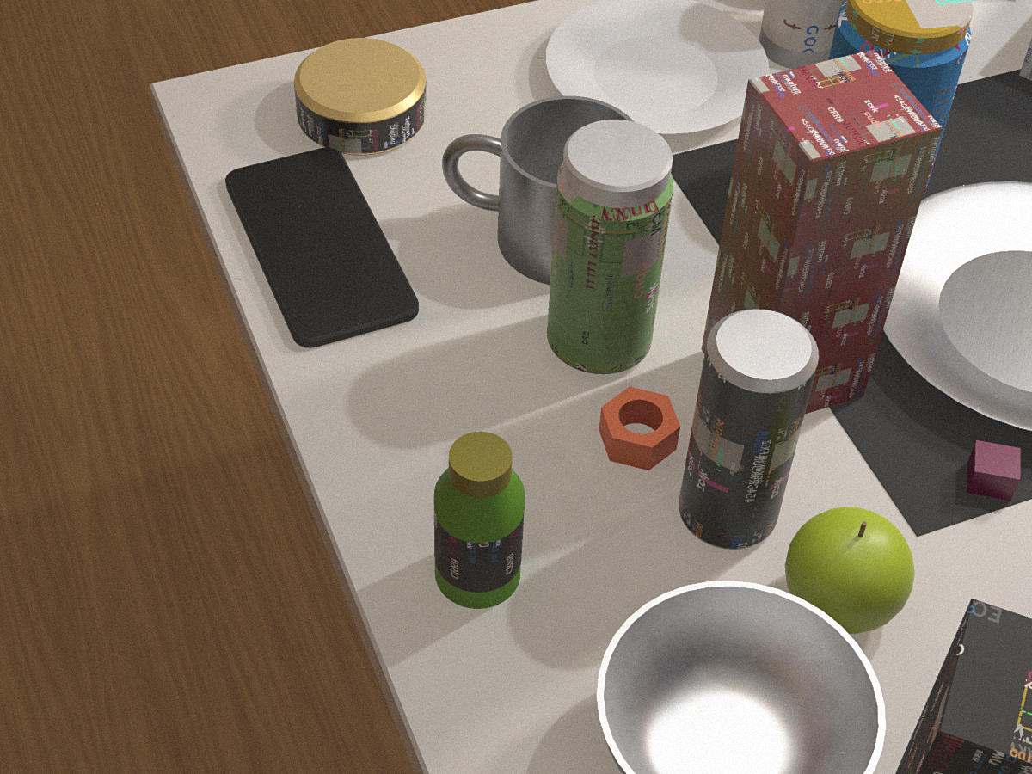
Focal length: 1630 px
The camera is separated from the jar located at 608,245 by 33.4 in.
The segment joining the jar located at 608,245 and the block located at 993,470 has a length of 9.4 in.
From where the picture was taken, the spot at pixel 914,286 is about 38.3 in away.
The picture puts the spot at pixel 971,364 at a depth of 37.0 in.
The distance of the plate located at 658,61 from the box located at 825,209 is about 14.2 in.
